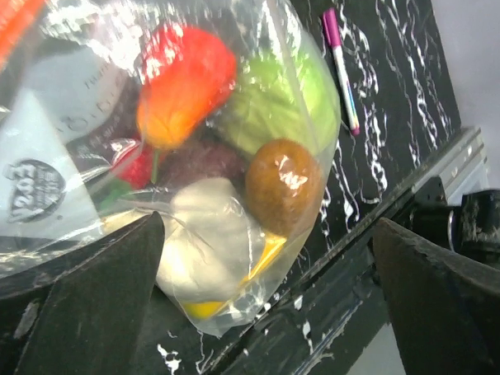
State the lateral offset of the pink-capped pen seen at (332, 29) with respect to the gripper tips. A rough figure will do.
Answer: 7 cm to the right.
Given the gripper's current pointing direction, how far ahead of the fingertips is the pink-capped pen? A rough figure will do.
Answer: 30 cm.
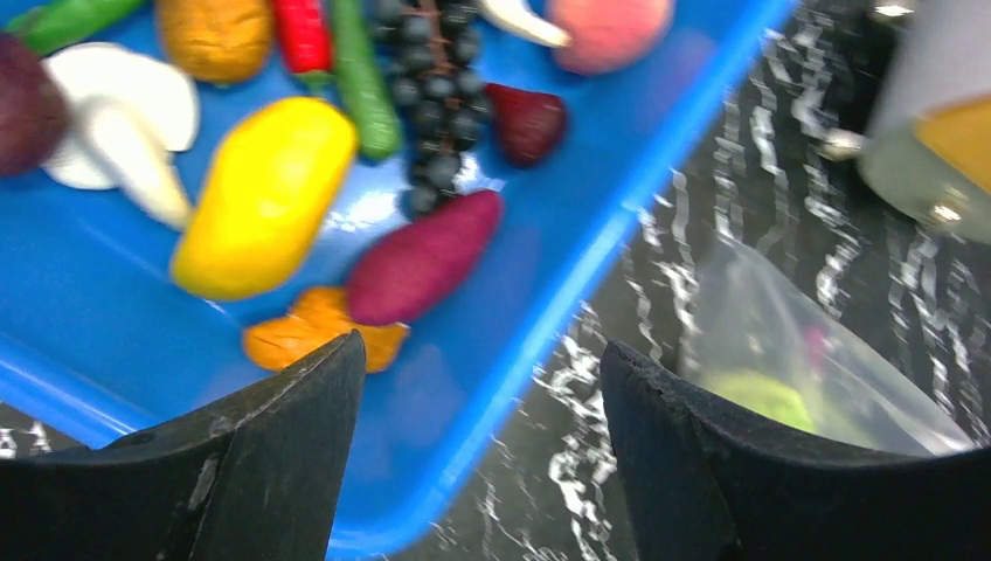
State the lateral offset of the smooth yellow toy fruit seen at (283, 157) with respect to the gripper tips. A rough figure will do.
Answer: 10 cm to the left.
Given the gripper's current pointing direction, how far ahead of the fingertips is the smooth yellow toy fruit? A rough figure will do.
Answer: 13 cm.
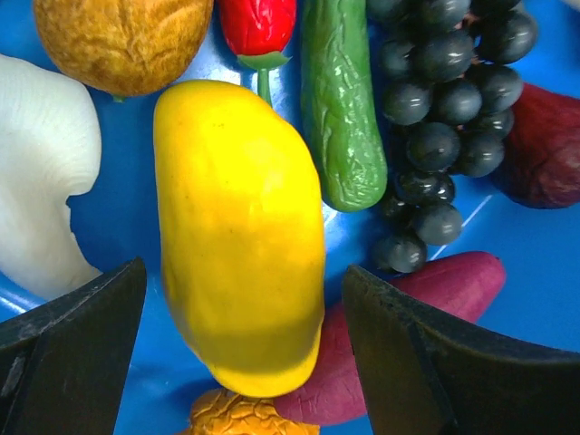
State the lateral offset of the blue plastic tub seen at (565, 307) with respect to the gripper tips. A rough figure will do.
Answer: 13 cm to the right.
